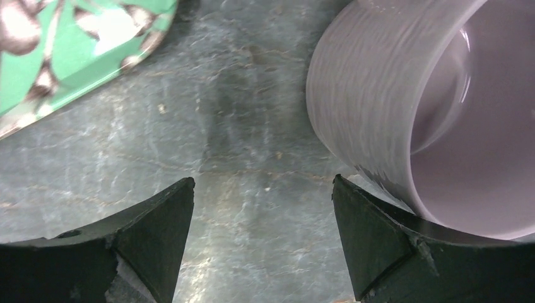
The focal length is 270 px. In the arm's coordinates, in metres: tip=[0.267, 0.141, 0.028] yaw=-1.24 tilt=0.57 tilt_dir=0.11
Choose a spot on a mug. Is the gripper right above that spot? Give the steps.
Mug: at (369, 95)
Spot straight below the gripper: (259, 168)
Offset right in the picture: about 0.033 m
Offset up in the picture: about 0.052 m
Picture right, in the arm's axes = (cos(yaw), sin(yaw)) = (cos(-1.24), sin(-1.24)) = (0.325, -0.946)
Picture up, in the arm's axes = (-sin(yaw), cos(yaw)) = (0.946, 0.325)
Move = offset right * picture right + offset up * picture up = 0.033 * (0.325, -0.946) + 0.052 * (0.946, 0.325) = (0.060, -0.014) m
Target = tip + move = (0.267, 0.141) + (0.060, -0.014) = (0.327, 0.127) m
Distance to move = sqrt(0.060^2 + (-0.014)^2) = 0.062 m
Lined up (within 0.02 m)? 0.062 >= 0.02, so no
